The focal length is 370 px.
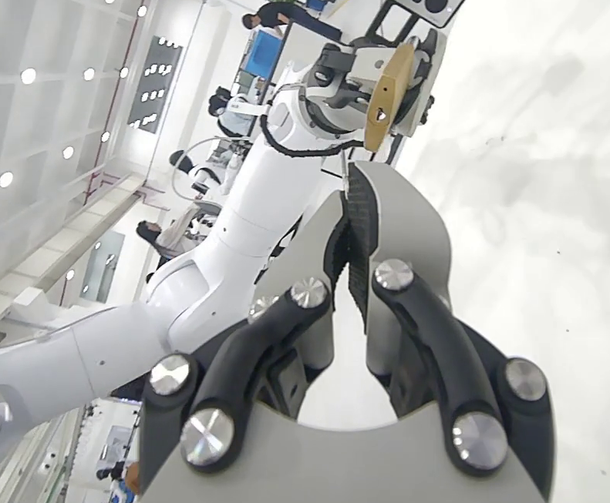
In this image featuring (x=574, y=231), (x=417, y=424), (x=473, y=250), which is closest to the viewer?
(x=417, y=424)

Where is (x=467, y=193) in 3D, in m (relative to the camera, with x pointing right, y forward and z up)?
(0.181, 0.389, 0.063)

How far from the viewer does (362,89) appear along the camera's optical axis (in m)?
0.234

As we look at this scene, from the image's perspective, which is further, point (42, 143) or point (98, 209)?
point (98, 209)

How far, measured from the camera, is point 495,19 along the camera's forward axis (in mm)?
395

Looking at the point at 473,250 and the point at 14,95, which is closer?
the point at 473,250

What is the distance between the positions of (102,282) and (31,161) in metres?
2.119

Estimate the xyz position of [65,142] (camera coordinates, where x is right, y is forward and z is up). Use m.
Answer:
(-3.520, 5.360, 1.596)

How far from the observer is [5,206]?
15.564ft

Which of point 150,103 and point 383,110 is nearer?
point 383,110

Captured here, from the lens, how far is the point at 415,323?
0.077 meters

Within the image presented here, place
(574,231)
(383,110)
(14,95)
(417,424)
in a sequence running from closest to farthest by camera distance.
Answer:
1. (417,424)
2. (383,110)
3. (574,231)
4. (14,95)

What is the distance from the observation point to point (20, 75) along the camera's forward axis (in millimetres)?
3968

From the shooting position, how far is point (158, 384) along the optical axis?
0.077 metres

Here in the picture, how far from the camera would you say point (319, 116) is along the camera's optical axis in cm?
30.1

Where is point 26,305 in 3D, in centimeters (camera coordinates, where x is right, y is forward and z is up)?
(-334.4, 468.2, -65.0)

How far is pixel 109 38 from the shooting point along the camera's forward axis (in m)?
5.077

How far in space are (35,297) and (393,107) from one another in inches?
224.29

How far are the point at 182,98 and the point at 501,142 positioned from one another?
6.349 metres

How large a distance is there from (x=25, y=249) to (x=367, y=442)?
6624 millimetres

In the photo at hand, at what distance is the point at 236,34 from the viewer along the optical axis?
18.210 ft

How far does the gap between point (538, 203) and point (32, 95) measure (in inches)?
221.47

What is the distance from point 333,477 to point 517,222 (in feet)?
1.039
